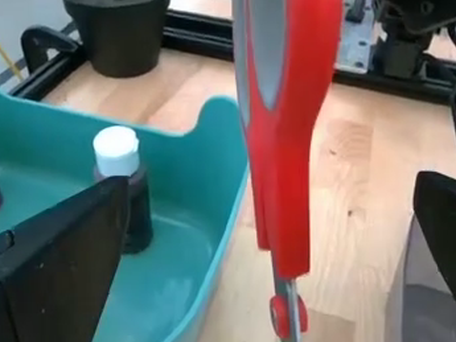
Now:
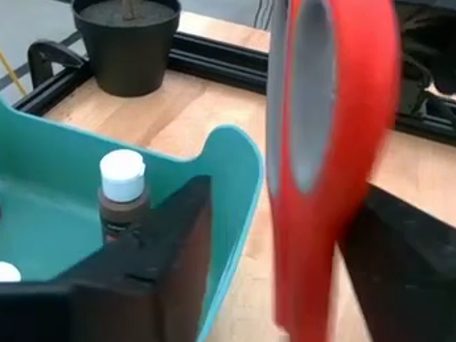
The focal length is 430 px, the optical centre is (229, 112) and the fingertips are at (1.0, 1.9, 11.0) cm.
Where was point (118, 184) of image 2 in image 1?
[112, 160]
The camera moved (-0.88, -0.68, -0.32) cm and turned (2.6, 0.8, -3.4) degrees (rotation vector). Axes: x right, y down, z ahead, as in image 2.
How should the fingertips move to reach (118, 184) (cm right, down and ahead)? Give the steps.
Match in image 1: (112, 160)
Lens distortion: small
Without the rotation = (112, 160) rotated by (-2.6, -0.8, 3.4) degrees = (102, 173)
Parallax in x = 102 - 118 = -16 px
Pixels from centre = 102 - 229 = -127 px
Depth = (focal length * move right - pixels from centre * move ahead) / parallax = (430 * (-0.88) - (-127) * (-0.32)) / (-16) = (-378.4 - 40.64) / (-16) = -419.04 / (-16) = 26.2 cm
Right of the camera = (x - centre x) * depth / focal length = (118 - 229) * 26.2 / 430 = -6.8 cm
Down from the camera = (y - centre y) * depth / focal length = (184 - 112) * 26.2 / 430 = 4.4 cm
Offset = (right, down, depth) - fingertips = (-6.8, 4.4, 26.2) - (1.0, 1.9, 11.0) = (-7.8, 2.5, 15.2) cm
Between the fingers? no
